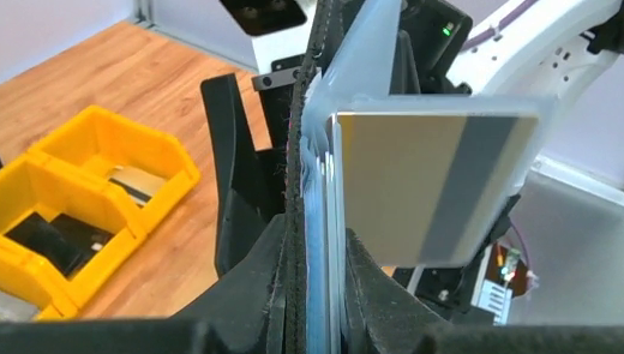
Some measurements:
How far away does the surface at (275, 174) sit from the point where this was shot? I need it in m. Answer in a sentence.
In this image, the depth of the surface at (275, 174) is roughly 0.321 metres.
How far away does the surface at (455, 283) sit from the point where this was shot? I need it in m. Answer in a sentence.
In this image, the depth of the surface at (455, 283) is roughly 0.681 metres.
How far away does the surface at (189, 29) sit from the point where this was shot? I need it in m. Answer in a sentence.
In this image, the depth of the surface at (189, 29) is roughly 1.111 metres.
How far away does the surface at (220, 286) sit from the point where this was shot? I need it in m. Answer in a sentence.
In this image, the depth of the surface at (220, 286) is roughly 0.094 metres.
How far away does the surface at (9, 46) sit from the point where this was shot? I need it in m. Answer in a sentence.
In this image, the depth of the surface at (9, 46) is roughly 0.847 metres.
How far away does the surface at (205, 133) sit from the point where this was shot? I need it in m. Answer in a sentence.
In this image, the depth of the surface at (205, 133) is roughly 0.837 metres.
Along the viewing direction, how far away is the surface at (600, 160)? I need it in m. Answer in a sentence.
The camera is separated from the surface at (600, 160) by 0.875 metres.
